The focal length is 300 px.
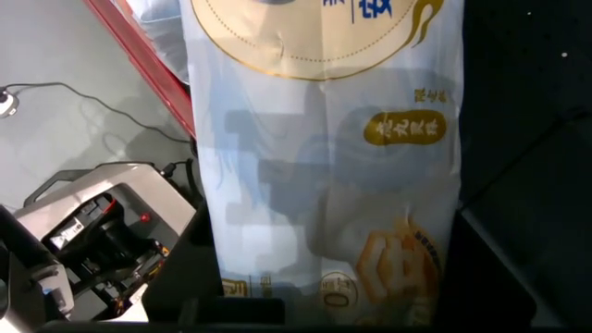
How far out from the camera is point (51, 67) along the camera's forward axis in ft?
3.918

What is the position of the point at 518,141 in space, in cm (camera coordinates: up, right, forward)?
(2.5, 22.9, 30.9)

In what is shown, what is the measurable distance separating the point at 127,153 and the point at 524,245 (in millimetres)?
1271

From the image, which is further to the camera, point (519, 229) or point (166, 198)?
point (166, 198)

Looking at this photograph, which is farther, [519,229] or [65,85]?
[65,85]

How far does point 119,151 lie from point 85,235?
41.2cm

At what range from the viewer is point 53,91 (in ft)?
3.906

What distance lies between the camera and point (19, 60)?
1181mm

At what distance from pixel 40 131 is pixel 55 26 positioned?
1.399 feet

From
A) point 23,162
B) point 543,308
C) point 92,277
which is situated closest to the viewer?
point 543,308

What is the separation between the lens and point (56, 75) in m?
1.196

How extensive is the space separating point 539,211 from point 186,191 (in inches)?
42.02

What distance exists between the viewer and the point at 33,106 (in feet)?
3.872

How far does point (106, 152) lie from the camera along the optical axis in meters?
1.202

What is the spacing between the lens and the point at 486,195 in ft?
0.983

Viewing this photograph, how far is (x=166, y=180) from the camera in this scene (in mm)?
1032

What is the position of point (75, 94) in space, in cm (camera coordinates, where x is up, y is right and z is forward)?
(28.3, -85.7, 120.2)

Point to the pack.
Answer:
[324,138]
